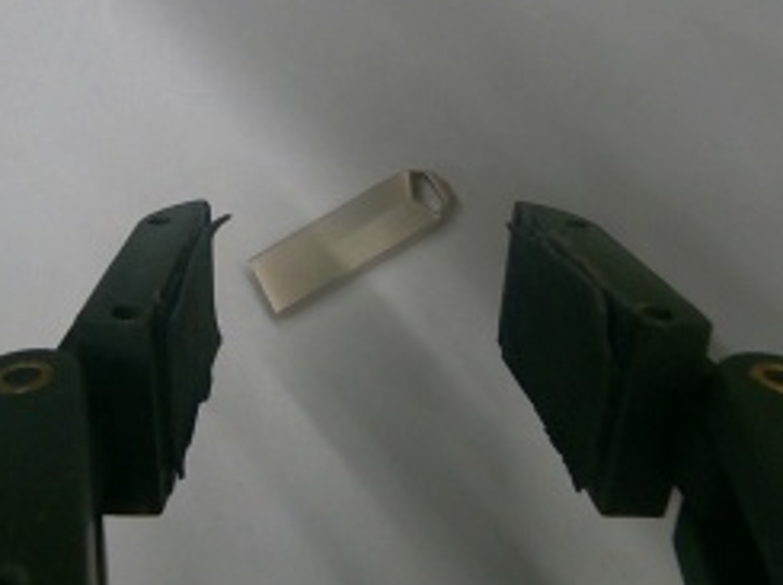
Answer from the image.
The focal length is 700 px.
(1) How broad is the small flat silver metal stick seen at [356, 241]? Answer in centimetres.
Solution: 1.3cm
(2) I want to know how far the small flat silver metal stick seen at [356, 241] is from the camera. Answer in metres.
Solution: 0.132m
